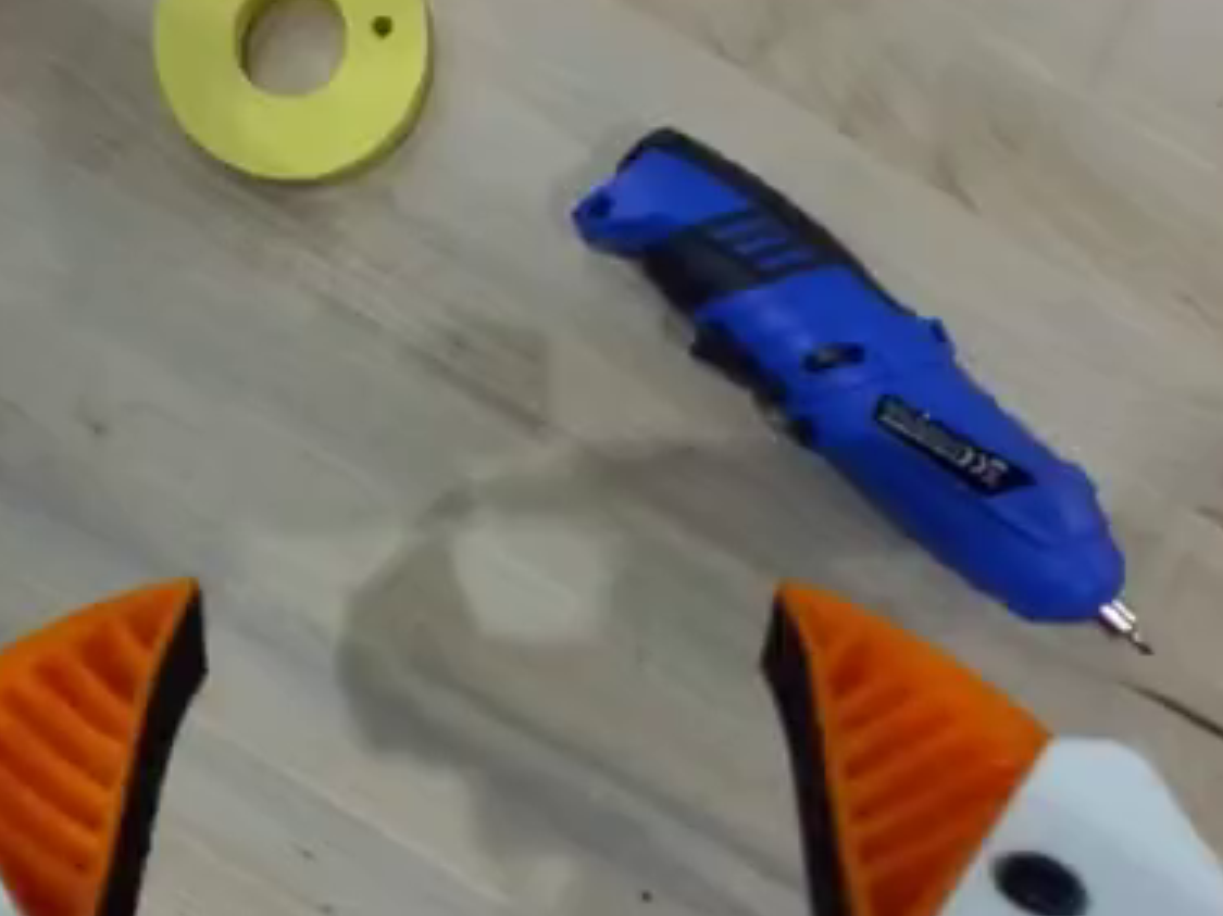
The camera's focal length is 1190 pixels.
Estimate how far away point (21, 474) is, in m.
0.41
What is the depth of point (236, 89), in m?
0.39
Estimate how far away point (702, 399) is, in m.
0.40
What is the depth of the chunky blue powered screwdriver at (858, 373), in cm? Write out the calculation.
True span: about 19.5 cm
Endpoints: (617, 173), (1121, 592)
Span in pixels = sqrt((1121 - 617)^2 + (592 - 173)^2) = 655 px
Depth = focal length * true span / span in pixels = 1190 * 19.5 / 655 = 35.4 cm
